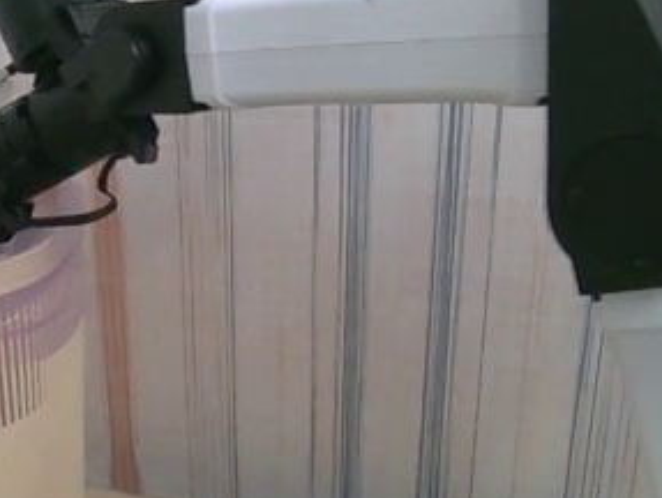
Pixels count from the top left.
(1) Where along the depth axis is the point at (349, 127), counting from the camera? I need it in metres. Leave out the unit.
Solution: 0.714
(2) How far is the point at (49, 420) located from the point at (367, 383)? I need it in metres. Leave out the unit.
Solution: 0.310
(3) What distance is the point at (367, 383) from the camera at? I need it in metres. Leave out the unit.
Solution: 0.770
(4) From where the camera sits, does the point at (517, 155) lie nearer than the point at (128, 489)?
Solution: yep
(5) What's the z-distance of the point at (234, 190) from the camera? I need it in metres. Leave out the unit.
Solution: 0.755
(6) Give me the range from the camera to the point at (49, 420). I need it in metres. Leave out the unit.
Solution: 0.536
